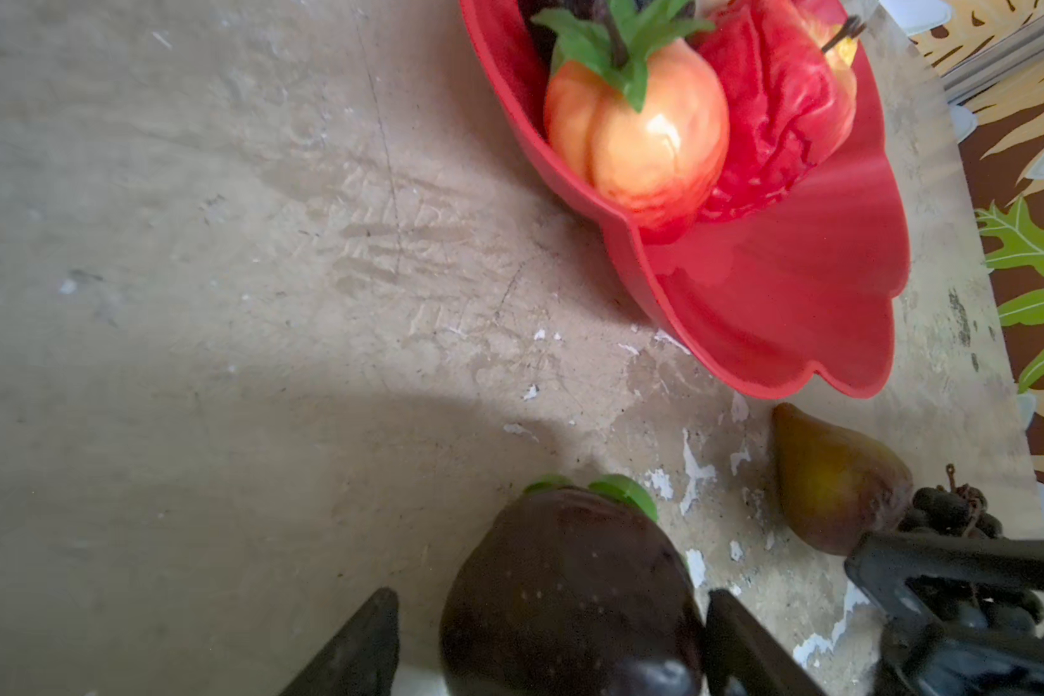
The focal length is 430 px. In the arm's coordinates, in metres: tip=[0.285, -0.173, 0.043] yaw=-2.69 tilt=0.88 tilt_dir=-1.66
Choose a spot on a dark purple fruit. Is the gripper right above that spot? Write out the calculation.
Dark purple fruit: pixel (571, 626)
Spot straight below the gripper: (547, 622)
Error right in the picture ≈ -0.004 m
Error up in the picture ≈ 0.003 m
Picture right, in the arm's axes = (cos(yaw), sin(yaw)) = (cos(-2.69), sin(-2.69)) = (-0.900, -0.436)
Picture up, in the arm's axes = (-sin(yaw), cos(yaw)) = (0.436, -0.900)
Move = error right × picture right + error up × picture up = -0.004 × (-0.900, -0.436) + 0.003 × (0.436, -0.900) = (0.005, -0.001) m
Target = tip + move = (0.285, -0.173) + (0.005, -0.001) = (0.290, -0.174) m
Length of the move = √(0.005² + (-0.001)²) = 0.005 m
Lined up (within 0.02 m)? 0.005 < 0.02, so yes
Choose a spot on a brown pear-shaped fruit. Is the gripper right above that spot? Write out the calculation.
Brown pear-shaped fruit: pixel (834, 486)
Spot straight below the gripper: (547, 622)
Error right in the picture ≈ 0.141 m
Error up in the picture ≈ 0.029 m
Picture right, in the arm's axes = (cos(yaw), sin(yaw)) = (cos(-2.69), sin(-2.69)) = (-0.900, -0.436)
Picture up, in the arm's axes = (-sin(yaw), cos(yaw)) = (0.436, -0.900)
Move = error right × picture right + error up × picture up = 0.141 × (-0.900, -0.436) + 0.029 × (0.436, -0.900) = (-0.114, -0.088) m
Target = tip + move = (0.285, -0.173) + (-0.114, -0.088) = (0.171, -0.261) m
Length of the move = √((-0.114)² + (-0.088)²) = 0.144 m
Lined up (within 0.02 m)? 0.144 ≥ 0.02, so no
